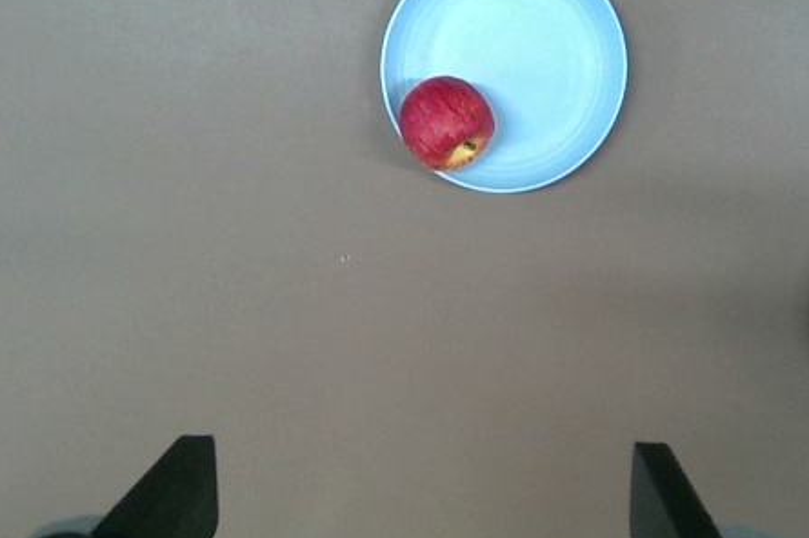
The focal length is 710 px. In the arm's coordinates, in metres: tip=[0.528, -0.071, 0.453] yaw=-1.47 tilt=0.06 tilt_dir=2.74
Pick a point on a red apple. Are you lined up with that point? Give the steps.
Red apple: at (446, 117)
Where the gripper would land: (474, 212)
Error right in the picture ≈ -0.018 m
Error up in the picture ≈ 0.083 m
Picture right, in the arm's axes = (cos(yaw), sin(yaw)) = (cos(-1.47), sin(-1.47)) = (0.101, -0.995)
Picture up, in the arm's axes = (-sin(yaw), cos(yaw)) = (0.995, 0.101)
Move = error right × picture right + error up × picture up = -0.018 × (0.101, -0.995) + 0.083 × (0.995, 0.101) = (0.081, 0.026) m
Goal = tip + move = (0.528, -0.071) + (0.081, 0.026) = (0.609, -0.045) m
Distance to move = √(0.081² + 0.026²) = 0.085 m
Lined up (within 0.02 m)? 0.085 ≥ 0.02, so no
